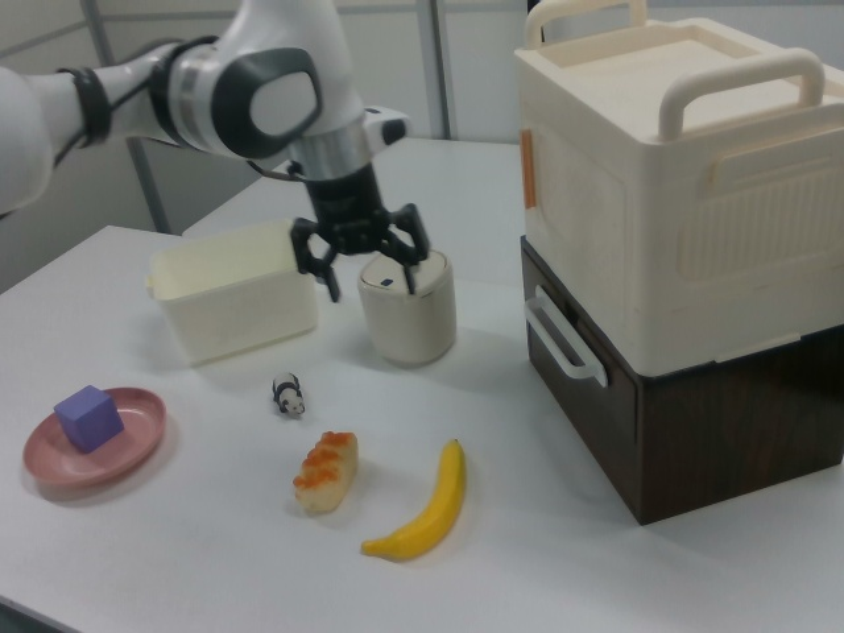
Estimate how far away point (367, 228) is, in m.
0.855
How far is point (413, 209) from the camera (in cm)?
85.3
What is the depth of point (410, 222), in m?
0.843
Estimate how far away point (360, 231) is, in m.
0.852
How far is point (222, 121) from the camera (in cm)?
67.2
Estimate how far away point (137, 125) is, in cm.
73.5
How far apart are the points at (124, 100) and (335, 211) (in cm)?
22.2
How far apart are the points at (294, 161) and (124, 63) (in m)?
0.176
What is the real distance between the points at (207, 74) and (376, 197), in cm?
22.2
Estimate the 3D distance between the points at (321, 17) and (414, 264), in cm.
28.0
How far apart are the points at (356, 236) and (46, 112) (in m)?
0.354
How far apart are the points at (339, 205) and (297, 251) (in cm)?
9.7
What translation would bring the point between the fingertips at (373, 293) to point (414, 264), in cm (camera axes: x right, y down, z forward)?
4.7, -3.1, -3.9
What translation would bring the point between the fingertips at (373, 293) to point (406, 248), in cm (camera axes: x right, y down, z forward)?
3.9, -4.9, -3.3
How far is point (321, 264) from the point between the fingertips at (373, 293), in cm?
7.2
